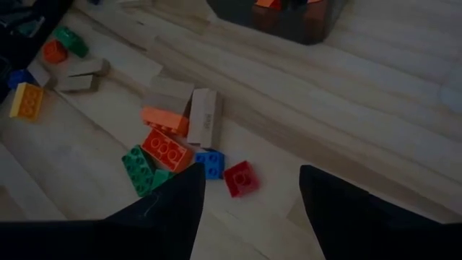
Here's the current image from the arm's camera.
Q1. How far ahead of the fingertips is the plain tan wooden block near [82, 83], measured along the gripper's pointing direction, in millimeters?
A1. 301 millimeters

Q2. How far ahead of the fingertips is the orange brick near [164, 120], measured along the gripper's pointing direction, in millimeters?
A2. 194 millimeters

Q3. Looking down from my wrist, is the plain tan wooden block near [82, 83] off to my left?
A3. yes

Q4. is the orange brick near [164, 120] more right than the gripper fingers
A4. no

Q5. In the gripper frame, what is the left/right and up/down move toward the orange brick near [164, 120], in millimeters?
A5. left by 101 millimeters; down by 38 millimeters

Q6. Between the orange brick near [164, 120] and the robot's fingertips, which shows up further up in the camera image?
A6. the orange brick near [164, 120]

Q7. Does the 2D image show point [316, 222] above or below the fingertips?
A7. below

